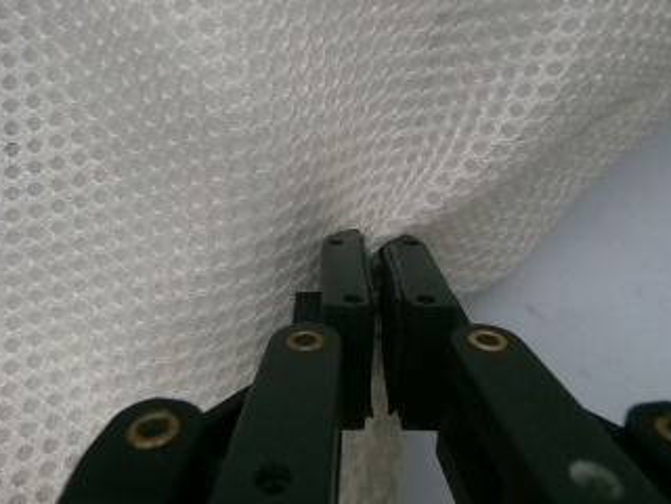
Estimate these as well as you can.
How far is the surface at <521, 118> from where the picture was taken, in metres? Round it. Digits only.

0.12

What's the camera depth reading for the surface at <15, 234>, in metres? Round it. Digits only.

0.13

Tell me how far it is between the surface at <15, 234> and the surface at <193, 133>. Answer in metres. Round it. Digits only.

0.06

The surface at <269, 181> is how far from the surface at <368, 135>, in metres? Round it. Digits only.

0.03

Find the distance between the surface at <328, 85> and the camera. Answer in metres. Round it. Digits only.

0.13

